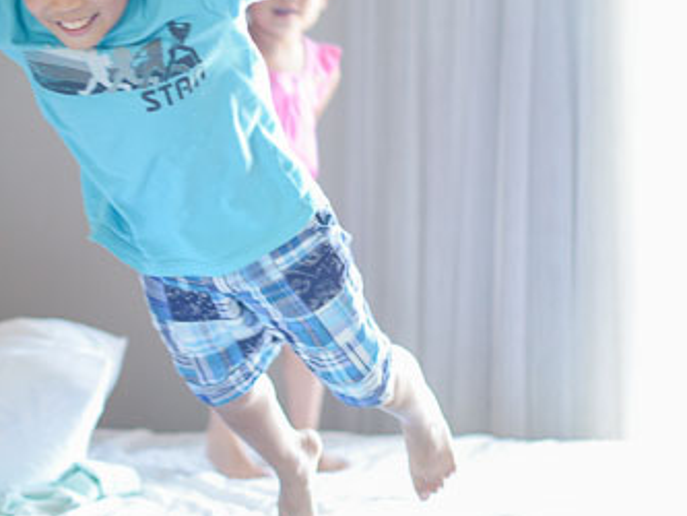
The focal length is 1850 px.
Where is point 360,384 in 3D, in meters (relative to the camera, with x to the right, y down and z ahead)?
(0.03, 0.21, 3.13)

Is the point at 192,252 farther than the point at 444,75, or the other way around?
the point at 444,75

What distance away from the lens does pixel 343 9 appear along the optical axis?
5.02 meters

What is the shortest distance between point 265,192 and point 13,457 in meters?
1.04

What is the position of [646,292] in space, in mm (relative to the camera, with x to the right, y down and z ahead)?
(755, 85, 4779)

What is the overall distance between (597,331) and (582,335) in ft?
0.13

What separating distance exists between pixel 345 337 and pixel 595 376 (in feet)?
6.16

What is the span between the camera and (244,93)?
2.92 meters

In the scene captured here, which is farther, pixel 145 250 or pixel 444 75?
pixel 444 75

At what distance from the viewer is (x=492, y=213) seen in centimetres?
490

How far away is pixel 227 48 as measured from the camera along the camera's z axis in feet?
9.49

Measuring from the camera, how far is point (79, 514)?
3.50 meters

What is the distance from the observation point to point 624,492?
12.5 ft

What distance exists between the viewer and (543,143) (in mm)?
4823

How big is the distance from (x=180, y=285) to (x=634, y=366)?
1.98 m

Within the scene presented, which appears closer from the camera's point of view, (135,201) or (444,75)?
(135,201)

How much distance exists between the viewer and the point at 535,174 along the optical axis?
4837 millimetres

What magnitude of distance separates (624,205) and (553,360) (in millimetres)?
436

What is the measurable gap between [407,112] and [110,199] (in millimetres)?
2025

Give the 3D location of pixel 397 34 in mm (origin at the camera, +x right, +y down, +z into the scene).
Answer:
(138, -588, 4920)

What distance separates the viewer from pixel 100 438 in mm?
4597
